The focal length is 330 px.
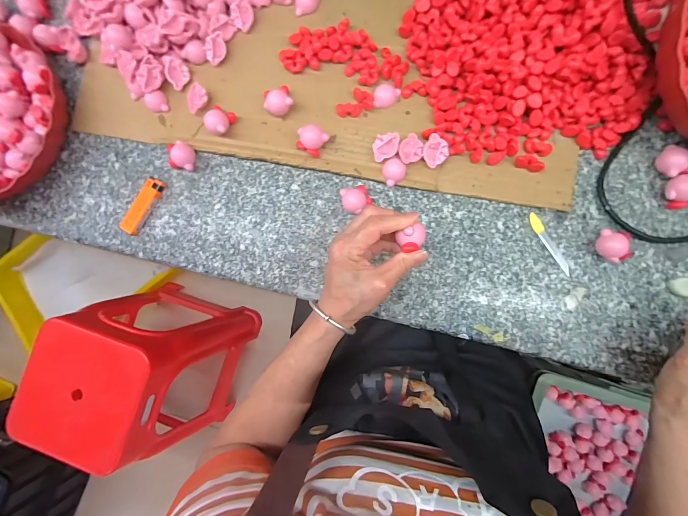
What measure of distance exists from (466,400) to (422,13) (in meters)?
0.47

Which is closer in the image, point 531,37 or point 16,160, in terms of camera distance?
point 531,37

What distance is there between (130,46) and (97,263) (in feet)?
3.86

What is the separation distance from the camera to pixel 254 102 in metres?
0.42

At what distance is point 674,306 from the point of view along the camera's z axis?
369 mm

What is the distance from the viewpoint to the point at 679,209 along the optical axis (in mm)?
375

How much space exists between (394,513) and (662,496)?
0.29 metres

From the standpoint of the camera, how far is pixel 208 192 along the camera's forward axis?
0.44m

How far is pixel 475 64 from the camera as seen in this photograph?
1.236 feet

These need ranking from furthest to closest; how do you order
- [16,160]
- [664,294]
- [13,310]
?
[13,310], [16,160], [664,294]

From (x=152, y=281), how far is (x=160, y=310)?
0.11 metres

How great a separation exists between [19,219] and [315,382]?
477 millimetres

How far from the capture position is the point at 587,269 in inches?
15.08

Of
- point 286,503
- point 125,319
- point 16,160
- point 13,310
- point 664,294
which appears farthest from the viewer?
point 13,310

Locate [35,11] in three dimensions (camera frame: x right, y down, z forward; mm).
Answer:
(-433, -346, 459)

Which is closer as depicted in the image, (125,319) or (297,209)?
(297,209)

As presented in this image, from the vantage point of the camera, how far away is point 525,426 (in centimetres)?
43.0

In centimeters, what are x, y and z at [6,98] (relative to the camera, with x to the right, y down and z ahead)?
(-43.0, -20.4, 41.8)

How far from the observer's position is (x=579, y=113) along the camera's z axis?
36.8 cm

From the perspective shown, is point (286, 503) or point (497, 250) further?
point (497, 250)

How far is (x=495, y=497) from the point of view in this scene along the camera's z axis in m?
0.23

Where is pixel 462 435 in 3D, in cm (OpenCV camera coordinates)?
(11.4, 17.1, 31.7)

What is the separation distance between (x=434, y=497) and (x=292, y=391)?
0.530 ft
